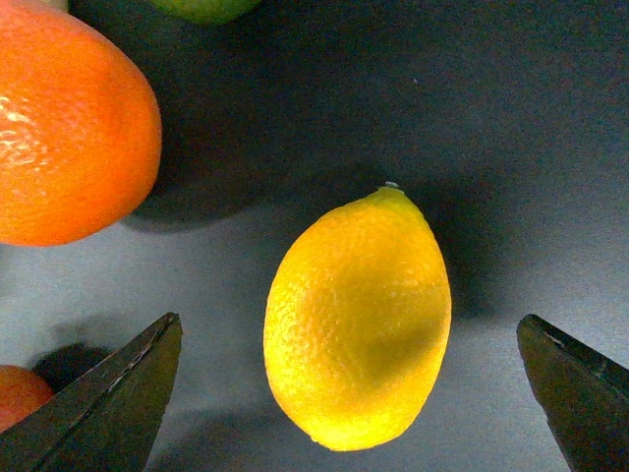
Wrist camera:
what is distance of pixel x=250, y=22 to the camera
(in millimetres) 170 mm
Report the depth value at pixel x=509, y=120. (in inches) 5.8 in
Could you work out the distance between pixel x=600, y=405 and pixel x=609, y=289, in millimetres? 84 mm
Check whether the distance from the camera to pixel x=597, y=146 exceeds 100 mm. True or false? true
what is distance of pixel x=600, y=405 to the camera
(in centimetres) 7.5 cm
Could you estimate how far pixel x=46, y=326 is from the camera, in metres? 0.204 m
